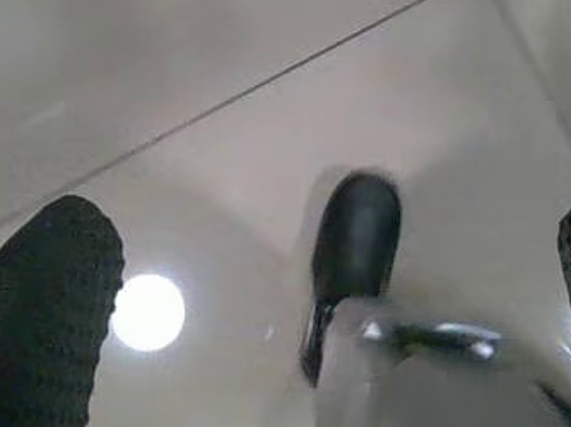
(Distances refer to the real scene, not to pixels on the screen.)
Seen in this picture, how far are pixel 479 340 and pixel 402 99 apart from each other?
32.5 cm

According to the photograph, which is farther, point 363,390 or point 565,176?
point 565,176

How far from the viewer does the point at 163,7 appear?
0.580 m

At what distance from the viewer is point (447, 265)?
0.602 metres

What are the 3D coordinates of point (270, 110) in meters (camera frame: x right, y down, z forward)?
(-0.012, -0.088, 0.588)

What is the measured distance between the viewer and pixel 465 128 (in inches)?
23.32

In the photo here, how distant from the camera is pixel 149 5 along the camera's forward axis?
580 millimetres

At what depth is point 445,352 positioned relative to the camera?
0.272 metres

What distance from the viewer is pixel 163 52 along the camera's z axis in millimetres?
583

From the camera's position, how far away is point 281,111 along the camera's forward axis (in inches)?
23.17

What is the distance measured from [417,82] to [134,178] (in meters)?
0.255

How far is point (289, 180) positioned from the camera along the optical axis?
23.40 inches

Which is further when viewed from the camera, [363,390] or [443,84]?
[443,84]

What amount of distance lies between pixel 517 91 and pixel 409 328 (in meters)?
0.358

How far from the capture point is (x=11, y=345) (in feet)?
0.225

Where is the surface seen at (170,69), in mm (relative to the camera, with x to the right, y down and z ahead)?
(-97, -122, 584)

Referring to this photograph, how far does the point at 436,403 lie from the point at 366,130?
1.289ft

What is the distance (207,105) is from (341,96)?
0.371 ft

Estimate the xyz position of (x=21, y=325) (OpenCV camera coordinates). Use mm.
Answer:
(-27, 11, 71)

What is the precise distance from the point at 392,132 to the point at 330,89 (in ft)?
0.209
